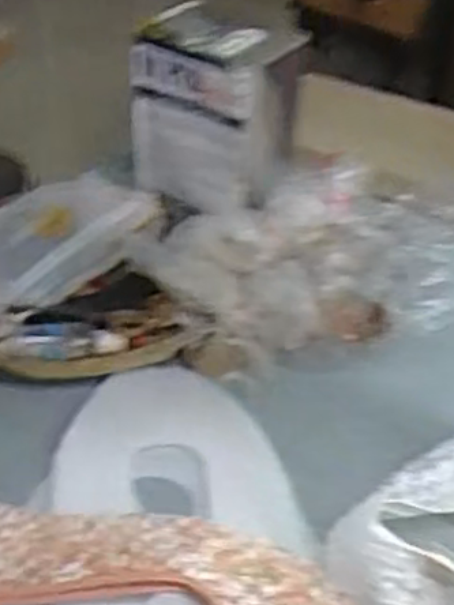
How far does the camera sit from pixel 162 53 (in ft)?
3.171

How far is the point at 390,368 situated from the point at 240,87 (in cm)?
30.8

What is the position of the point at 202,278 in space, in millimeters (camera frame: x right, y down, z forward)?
(-24, -22, 864)

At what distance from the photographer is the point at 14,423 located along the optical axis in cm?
82.9

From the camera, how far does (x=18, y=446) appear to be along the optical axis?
80.5 centimetres

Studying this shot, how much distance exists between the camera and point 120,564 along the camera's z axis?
0.680 meters

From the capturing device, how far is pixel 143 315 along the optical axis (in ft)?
2.949

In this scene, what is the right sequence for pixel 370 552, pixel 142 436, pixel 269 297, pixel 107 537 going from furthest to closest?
pixel 269 297 > pixel 142 436 > pixel 107 537 > pixel 370 552

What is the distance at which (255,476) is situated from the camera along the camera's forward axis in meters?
0.782

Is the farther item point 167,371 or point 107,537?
point 167,371

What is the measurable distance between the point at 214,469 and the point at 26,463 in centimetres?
16.6

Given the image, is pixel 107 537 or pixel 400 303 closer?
pixel 107 537

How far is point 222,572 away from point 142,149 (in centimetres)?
55.1

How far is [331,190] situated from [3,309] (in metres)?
0.363

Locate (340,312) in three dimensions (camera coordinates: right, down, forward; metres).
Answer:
(0.105, 0.010, 0.863)

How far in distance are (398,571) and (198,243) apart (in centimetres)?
38.0

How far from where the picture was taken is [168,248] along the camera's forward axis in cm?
88.4

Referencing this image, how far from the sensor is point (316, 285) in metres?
0.871

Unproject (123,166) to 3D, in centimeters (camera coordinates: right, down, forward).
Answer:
(-12.9, -16.7, 113.9)

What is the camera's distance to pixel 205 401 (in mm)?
840

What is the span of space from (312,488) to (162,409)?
169 millimetres

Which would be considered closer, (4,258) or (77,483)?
(77,483)

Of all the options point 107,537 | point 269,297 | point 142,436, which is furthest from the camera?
point 269,297
